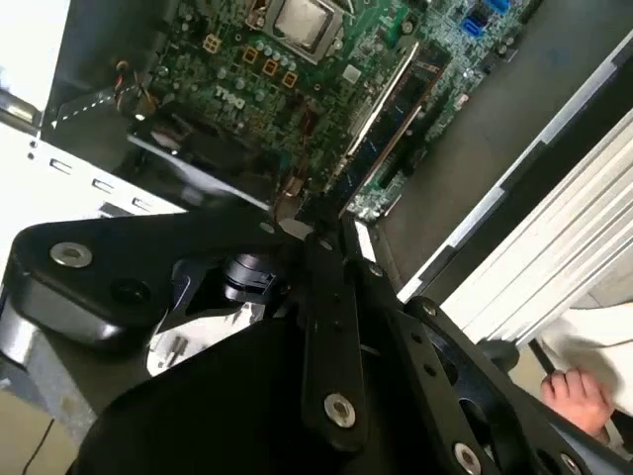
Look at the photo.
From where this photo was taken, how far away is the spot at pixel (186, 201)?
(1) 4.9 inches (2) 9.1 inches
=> (2) 9.1 inches
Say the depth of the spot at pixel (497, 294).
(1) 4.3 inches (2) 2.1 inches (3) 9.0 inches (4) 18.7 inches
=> (4) 18.7 inches
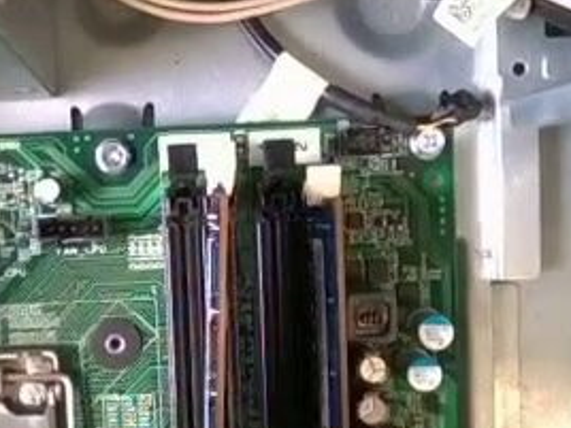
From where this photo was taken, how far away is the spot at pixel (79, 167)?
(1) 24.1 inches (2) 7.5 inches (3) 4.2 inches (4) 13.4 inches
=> (2) 7.5 inches
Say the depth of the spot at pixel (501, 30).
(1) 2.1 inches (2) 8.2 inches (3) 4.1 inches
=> (2) 8.2 inches
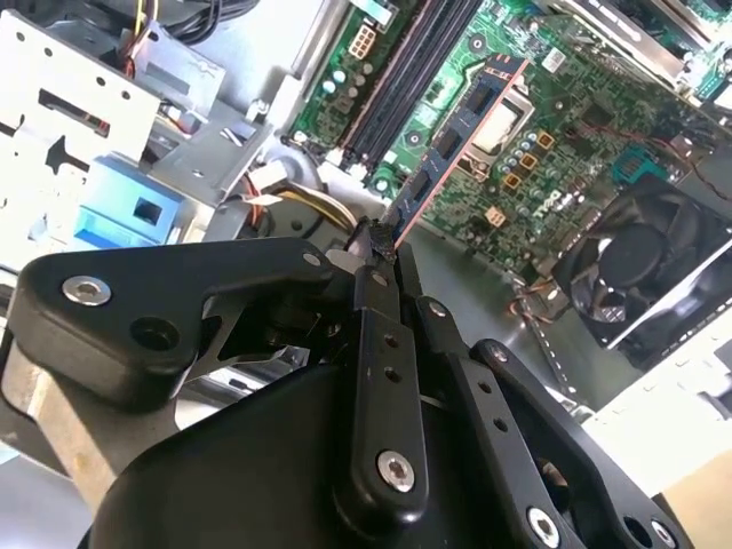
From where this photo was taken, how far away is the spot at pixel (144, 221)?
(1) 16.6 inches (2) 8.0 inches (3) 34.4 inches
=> (2) 8.0 inches
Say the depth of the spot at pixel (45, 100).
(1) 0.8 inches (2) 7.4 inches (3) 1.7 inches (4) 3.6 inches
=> (2) 7.4 inches
